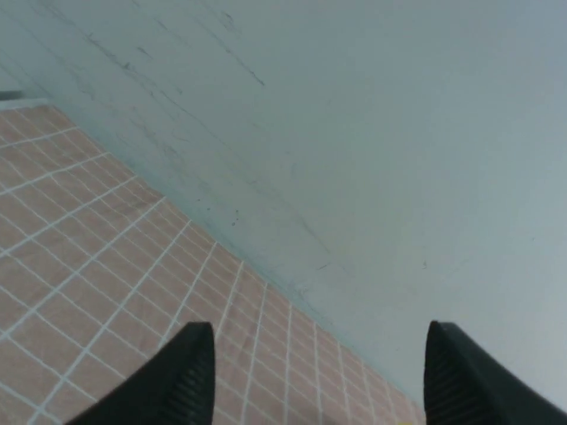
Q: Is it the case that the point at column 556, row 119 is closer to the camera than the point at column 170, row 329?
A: No
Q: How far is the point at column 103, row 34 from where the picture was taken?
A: It's about 0.720 m away.
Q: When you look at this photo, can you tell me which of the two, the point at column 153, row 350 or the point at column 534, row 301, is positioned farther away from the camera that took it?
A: The point at column 534, row 301 is the farther one.
